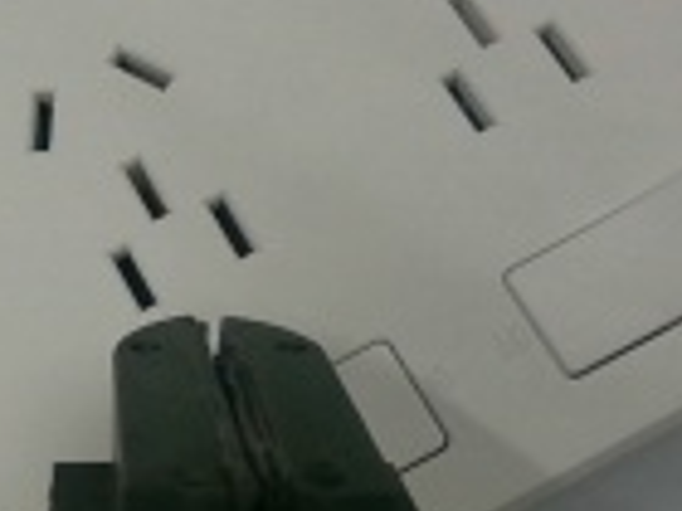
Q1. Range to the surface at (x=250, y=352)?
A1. 9.2 centimeters

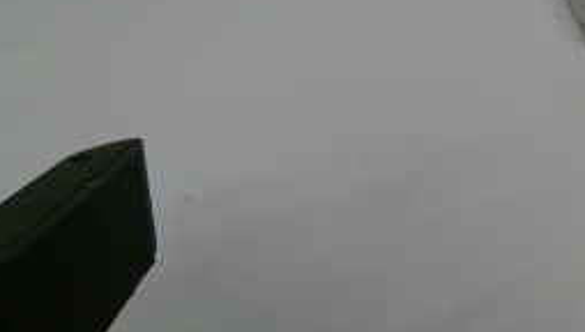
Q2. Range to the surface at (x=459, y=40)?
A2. 21.2 centimeters

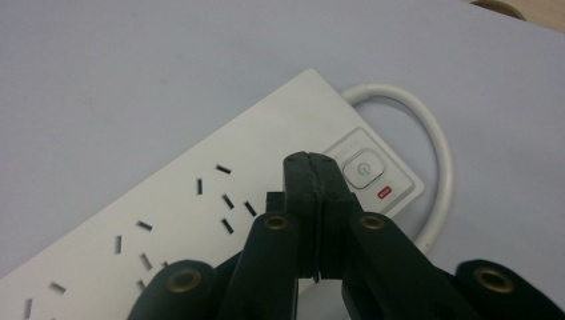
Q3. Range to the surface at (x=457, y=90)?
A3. 17.2 centimeters

